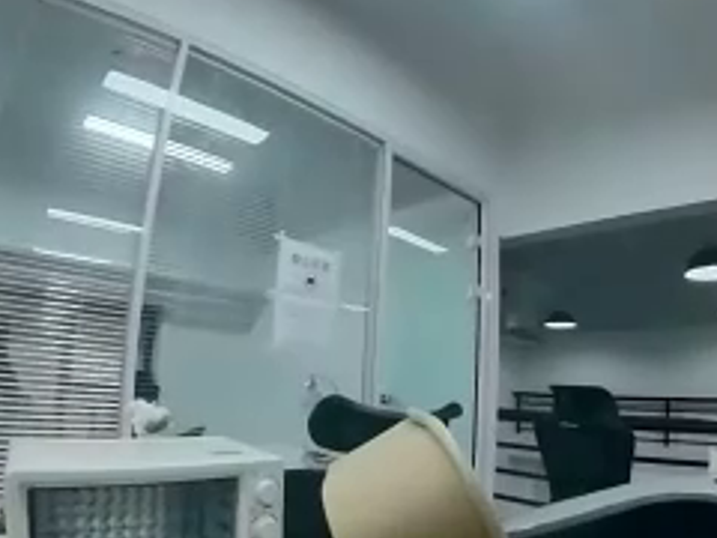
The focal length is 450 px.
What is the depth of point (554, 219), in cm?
251.5
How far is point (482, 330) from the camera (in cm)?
269.2
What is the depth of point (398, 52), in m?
2.260
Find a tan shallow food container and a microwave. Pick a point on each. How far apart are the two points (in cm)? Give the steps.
Tan shallow food container: at (404, 488), depth ≈ 20.3 cm
Microwave: at (118, 527), depth ≈ 72.6 cm
Gap in the image plane ≈ 58.8 cm
Depth gap = 72.6 - 20.3 = 52.3 cm
Distance = sqrt(gap in the image plane^2 + depth gap^2) = sqrt(58.8^2 + 52.3^2) = 78.7 cm
